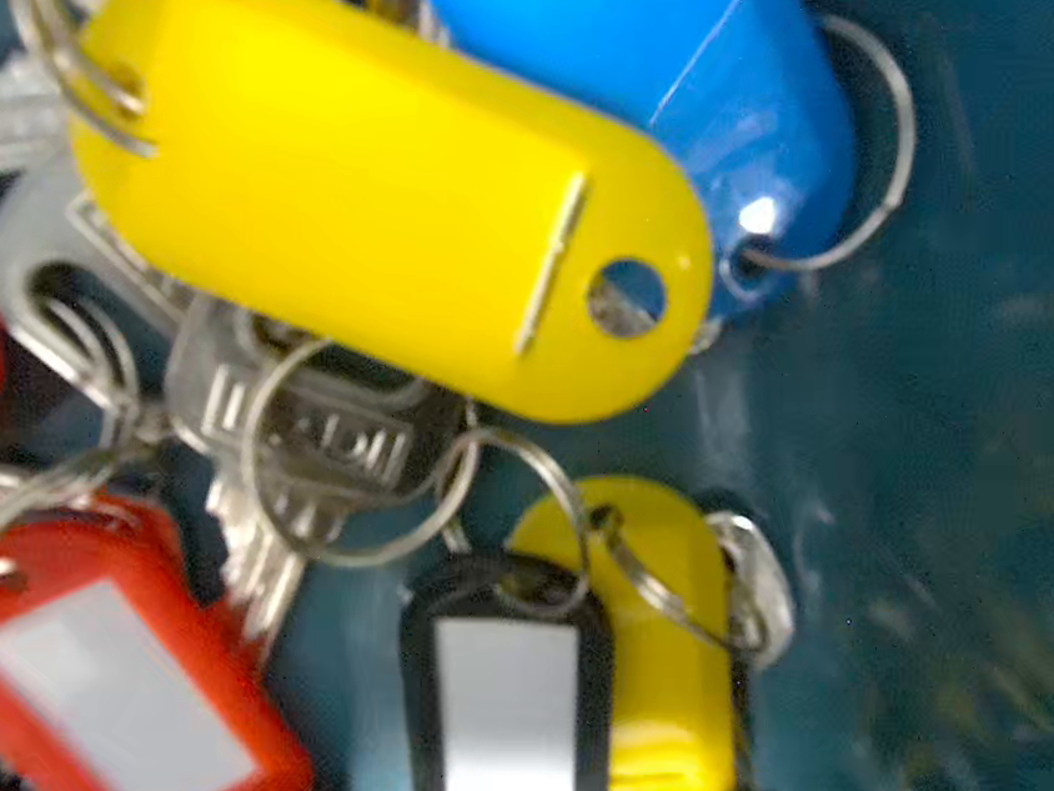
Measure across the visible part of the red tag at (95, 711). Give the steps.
Physical span: about 2.5 cm
Opposite edges: (29, 782), (196, 605)
Span in pixels = sqrt((196 - 29)^2 + (782 - 605)^2) = 243 px
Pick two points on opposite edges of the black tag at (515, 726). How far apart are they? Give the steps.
Physical span: about 1.9 cm
Opposite edges: (408, 726), (610, 726)
Span in pixels = 610 - 408 = 202 px
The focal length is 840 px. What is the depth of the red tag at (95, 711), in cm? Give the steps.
Depth = focal length * physical span / span in pixels = 840 * 2.5 / 243 = 8.6 cm
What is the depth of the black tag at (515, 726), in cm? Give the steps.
Depth = focal length * physical span / span in pixels = 840 * 1.9 / 202 = 7.9 cm
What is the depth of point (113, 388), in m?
0.071
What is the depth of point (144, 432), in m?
0.073
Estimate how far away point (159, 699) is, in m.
0.080
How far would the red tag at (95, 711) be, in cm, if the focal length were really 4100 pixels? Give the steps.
Depth = focal length * physical span / span in pixels = 4100 * 2.5 / 243 = 42.2 cm
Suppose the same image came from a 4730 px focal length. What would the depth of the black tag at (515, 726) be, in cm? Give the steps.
Depth = focal length * physical span / span in pixels = 4730 * 1.9 / 202 = 44.5 cm
